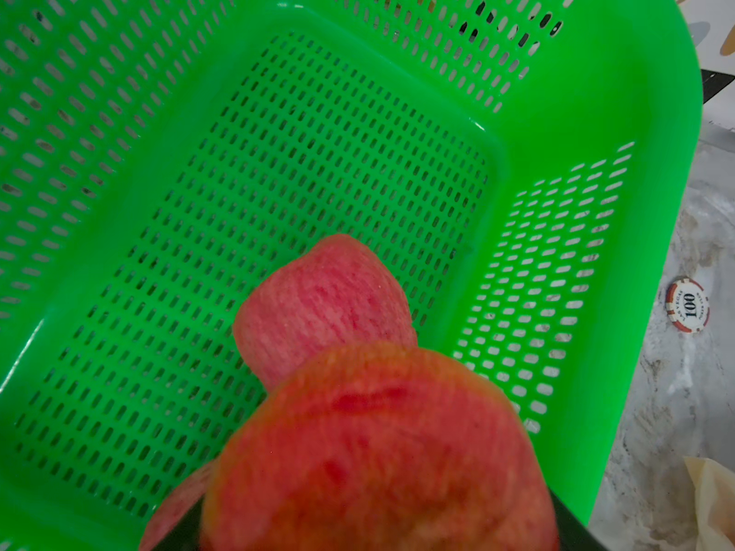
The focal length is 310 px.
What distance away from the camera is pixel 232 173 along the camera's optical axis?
7.30 inches

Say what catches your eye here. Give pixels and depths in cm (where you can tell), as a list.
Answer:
- poker chip (688, 305): 23.9 cm
- held apple (381, 453)

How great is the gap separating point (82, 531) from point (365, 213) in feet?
0.686

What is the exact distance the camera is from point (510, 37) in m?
0.169

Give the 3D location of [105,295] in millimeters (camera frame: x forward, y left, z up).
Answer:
(167, 138, -10)

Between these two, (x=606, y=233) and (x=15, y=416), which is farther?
(x=15, y=416)

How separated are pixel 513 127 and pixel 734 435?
0.284 m

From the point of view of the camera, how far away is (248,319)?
0.123m

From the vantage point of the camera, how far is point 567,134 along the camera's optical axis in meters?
0.176

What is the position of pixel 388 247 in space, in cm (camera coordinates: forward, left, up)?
(19.6, -1.4, 1.6)

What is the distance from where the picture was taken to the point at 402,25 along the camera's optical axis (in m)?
0.187

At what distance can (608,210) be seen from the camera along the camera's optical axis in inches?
5.38

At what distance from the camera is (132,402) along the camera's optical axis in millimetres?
162

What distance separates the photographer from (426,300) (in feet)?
0.640

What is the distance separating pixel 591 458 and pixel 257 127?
22.1 centimetres

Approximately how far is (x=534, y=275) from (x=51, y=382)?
0.249 meters

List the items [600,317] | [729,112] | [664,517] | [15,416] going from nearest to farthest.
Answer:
[600,317] < [15,416] < [664,517] < [729,112]

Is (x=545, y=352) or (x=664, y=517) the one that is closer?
(x=545, y=352)
